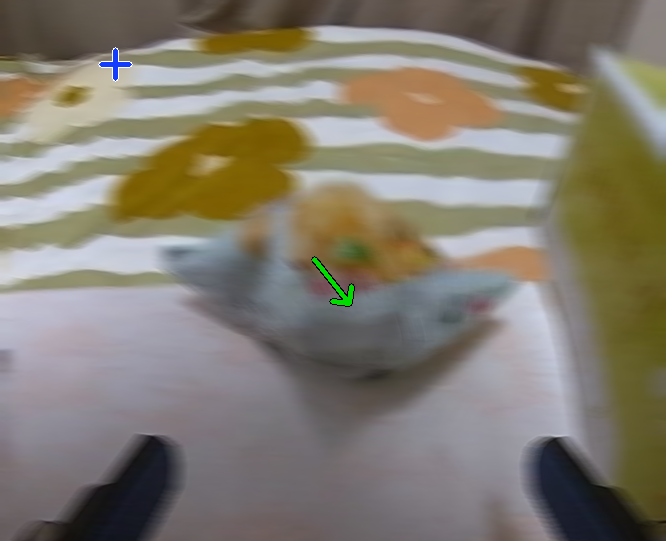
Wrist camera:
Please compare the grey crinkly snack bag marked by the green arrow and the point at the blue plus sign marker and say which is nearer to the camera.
grey crinkly snack bag marked by the green arrow
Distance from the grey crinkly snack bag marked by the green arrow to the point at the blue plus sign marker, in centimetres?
95.4
